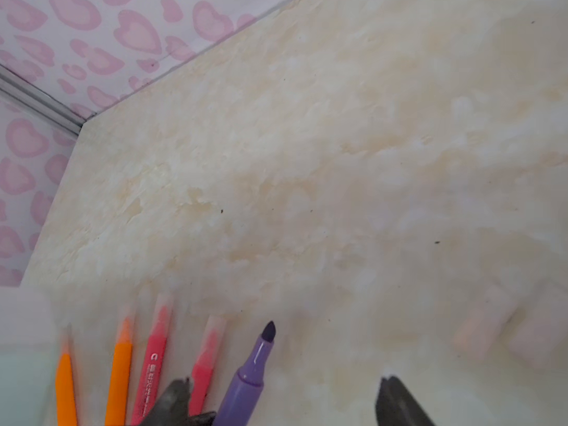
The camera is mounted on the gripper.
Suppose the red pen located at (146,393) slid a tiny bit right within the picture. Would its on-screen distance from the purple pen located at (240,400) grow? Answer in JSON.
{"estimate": "no"}
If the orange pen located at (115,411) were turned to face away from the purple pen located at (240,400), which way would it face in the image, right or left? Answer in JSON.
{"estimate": "left"}
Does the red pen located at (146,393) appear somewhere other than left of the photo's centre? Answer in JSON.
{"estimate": "no"}
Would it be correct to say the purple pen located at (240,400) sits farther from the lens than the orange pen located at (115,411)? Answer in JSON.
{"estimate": "no"}
